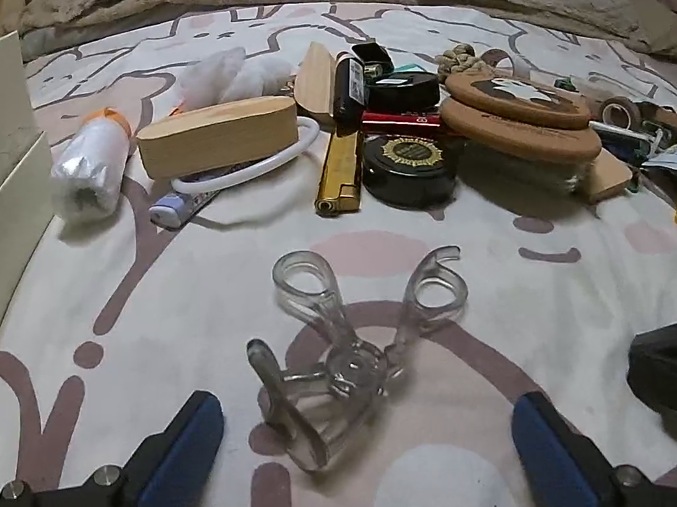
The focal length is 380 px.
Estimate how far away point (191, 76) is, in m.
0.19
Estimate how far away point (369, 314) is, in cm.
13.3
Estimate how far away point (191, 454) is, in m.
0.08
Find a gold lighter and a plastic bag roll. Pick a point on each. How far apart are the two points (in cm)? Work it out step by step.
Gold lighter: at (338, 193), depth ≈ 17.0 cm
Plastic bag roll: at (88, 174), depth ≈ 14.3 cm
Gap across the image ≈ 12.4 cm
Depth gap = 17.0 − 14.3 = 2.7 cm
Total distance = √(gap across the image² + depth gap²) = √(12.4² + 2.7²) = 12.7 cm
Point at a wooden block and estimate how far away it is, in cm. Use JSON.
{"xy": [222, 135], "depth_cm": 16.3}
